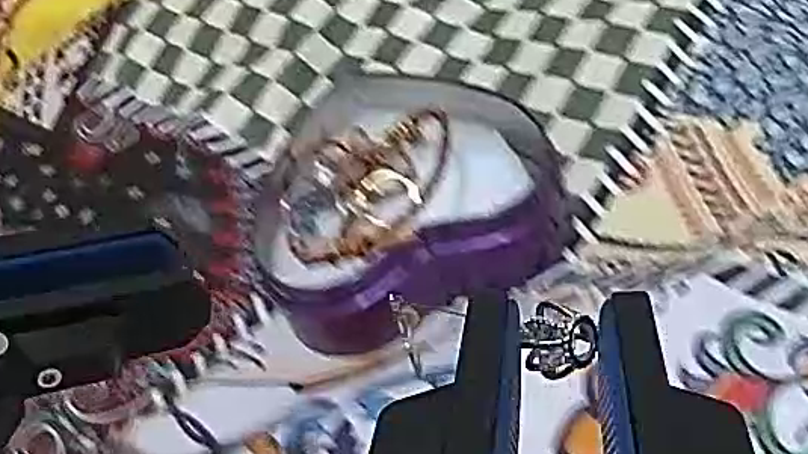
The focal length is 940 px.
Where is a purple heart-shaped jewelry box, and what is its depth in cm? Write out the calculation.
Position in the image: (490, 252)
Edges: (259, 258), (542, 136)
Apparent span = sqrt((542 - 259)**2 + (258 - 136)**2) = 308 px
Real span ~ 9.7 cm
Distance = focal length * real span / apparent span = 940 * 9.7 / 308 = 29.6 cm
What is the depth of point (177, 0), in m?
0.418
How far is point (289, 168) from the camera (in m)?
0.315
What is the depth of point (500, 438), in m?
0.093
